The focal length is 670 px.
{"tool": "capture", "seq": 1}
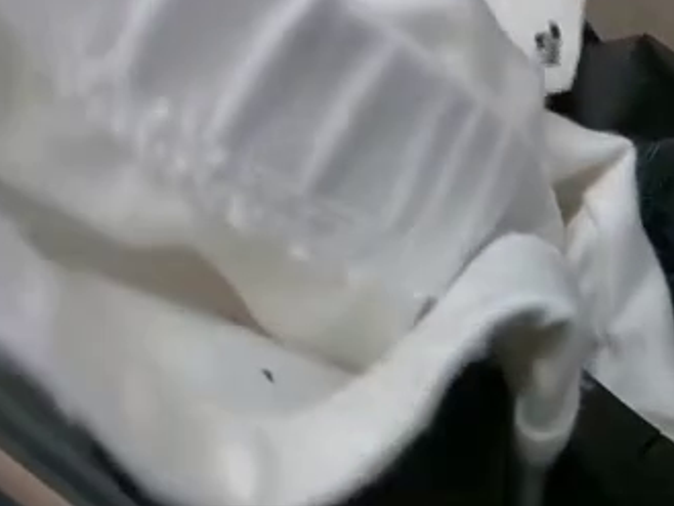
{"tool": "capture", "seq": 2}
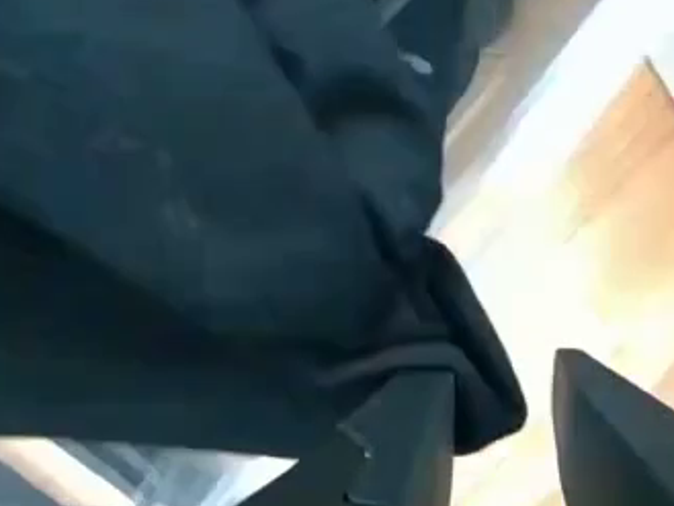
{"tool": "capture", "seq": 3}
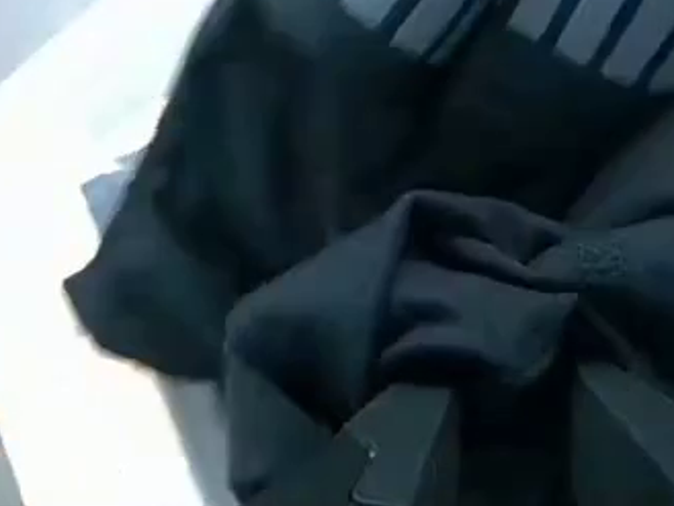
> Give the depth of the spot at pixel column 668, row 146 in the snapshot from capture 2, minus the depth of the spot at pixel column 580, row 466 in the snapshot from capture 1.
19.1 cm
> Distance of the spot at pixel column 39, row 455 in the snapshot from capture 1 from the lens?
approx. 26.1 cm
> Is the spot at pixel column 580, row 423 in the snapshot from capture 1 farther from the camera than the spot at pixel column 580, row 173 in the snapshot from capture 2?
no
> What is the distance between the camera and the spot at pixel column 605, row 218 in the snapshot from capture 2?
approx. 26.2 cm
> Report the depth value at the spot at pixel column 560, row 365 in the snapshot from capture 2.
approx. 9.4 cm
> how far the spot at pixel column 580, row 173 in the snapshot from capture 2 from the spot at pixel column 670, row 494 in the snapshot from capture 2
approx. 22.1 cm
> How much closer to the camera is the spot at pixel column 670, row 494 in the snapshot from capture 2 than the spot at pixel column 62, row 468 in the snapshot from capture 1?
20.4 cm
